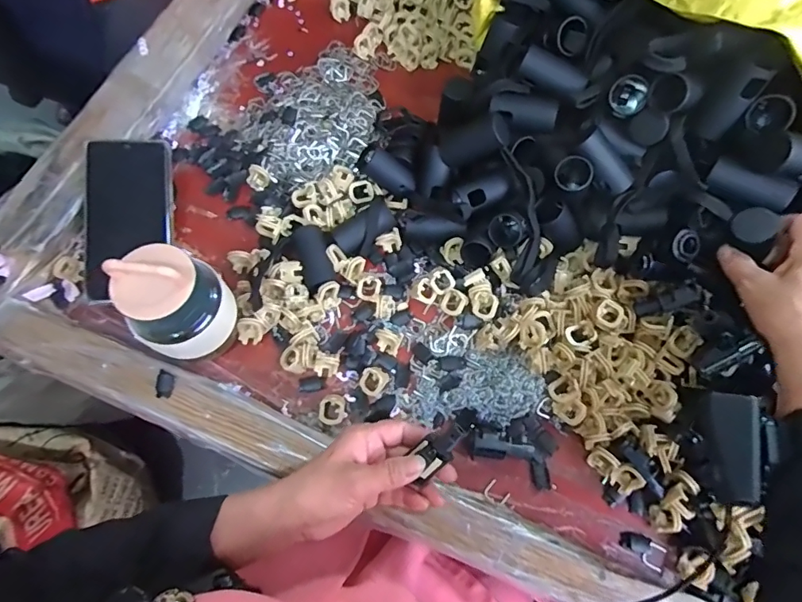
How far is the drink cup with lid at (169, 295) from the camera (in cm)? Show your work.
Opposite edges: (109, 299), (235, 299)
Actual span across the line of sight ≈ 10.2 cm
Span in pixels = 235 − 109 = 126 px
Focal length ≈ 480 px
Depth = focal length × actual span / span in pixels = 480 × 10.2 / 126 = 38.9 cm
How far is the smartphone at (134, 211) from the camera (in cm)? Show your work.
Opposite edges: (107, 141), (107, 300)
Actual span across the line of sight ≈ 15.9 cm
Span in pixels = 300 − 141 = 159 px
Depth = focal length × actual span / span in pixels = 480 × 15.9 / 159 = 48.0 cm
